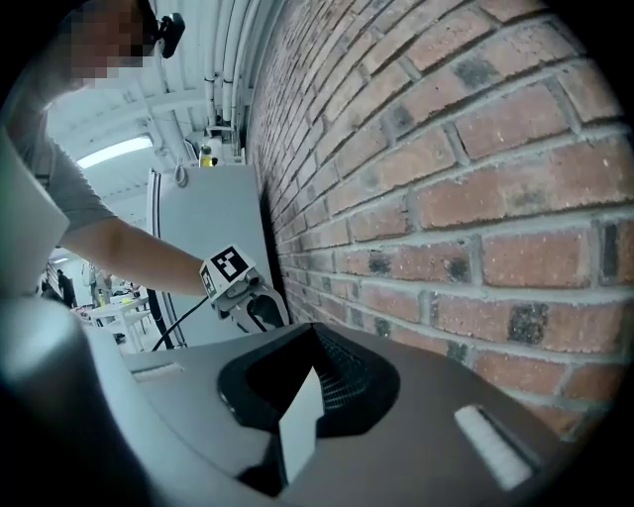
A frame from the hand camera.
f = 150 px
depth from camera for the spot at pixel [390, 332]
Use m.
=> 0.215 m.
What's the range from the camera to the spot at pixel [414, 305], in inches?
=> 6.8 in.
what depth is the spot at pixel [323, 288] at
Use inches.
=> 15.9 in.
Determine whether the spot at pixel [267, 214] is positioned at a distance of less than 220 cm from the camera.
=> Yes.
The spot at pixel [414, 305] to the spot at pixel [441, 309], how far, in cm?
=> 3.7 cm.
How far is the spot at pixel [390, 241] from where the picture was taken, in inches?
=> 7.7 in.
